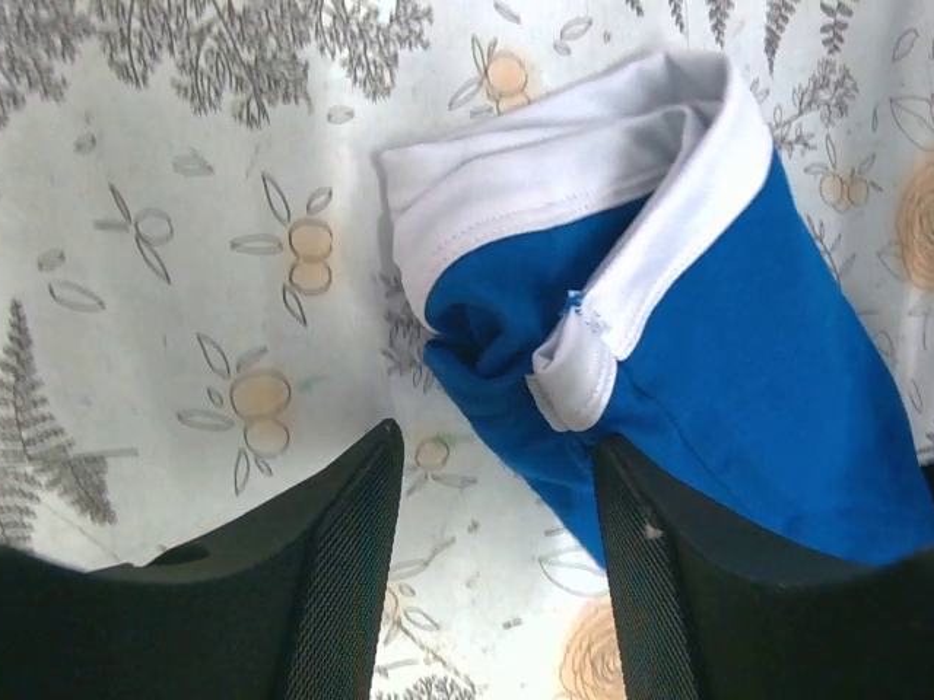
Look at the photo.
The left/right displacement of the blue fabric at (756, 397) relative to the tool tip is 71 mm to the right.
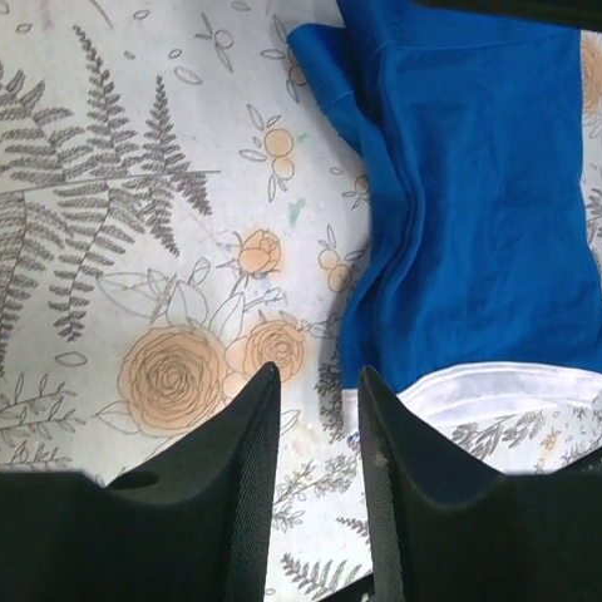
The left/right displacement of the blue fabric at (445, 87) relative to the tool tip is 54 mm to the right.
